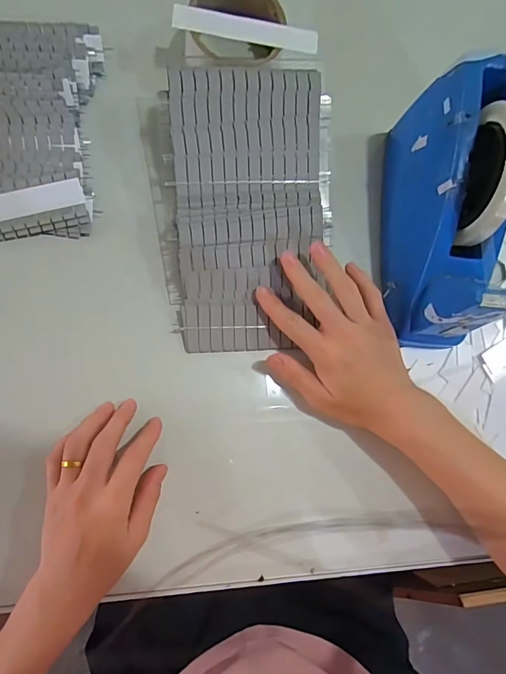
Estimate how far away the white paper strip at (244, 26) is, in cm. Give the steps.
Opposite edges: (172, 15), (317, 44)
True size ≈ 12.6 cm
Size in the image = √((317 − 172)² + (44 − 15)²) = 148 px
Focal length ≈ 410 px
Distance from the camera = focal length × true size / size in the image = 410 × 12.6 / 148 = 34.9 cm
